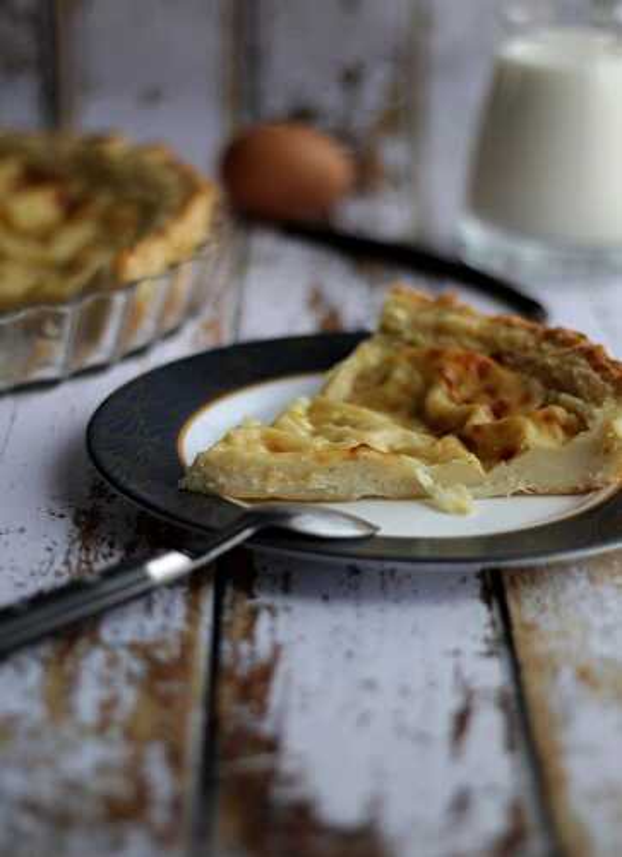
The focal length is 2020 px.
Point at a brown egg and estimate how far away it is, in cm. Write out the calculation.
Position in the image: (287, 172)
Edges: (221, 168), (353, 175)
Size in pixels = √((353 − 221)² + (175 − 168)²) = 132 px
Actual size ≈ 5.6 cm
Depth = focal length × actual size / size in pixels = 2020 × 5.6 / 132 = 85.7 cm
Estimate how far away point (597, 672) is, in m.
0.545
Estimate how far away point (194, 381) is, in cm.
64.1
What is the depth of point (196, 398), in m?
0.633
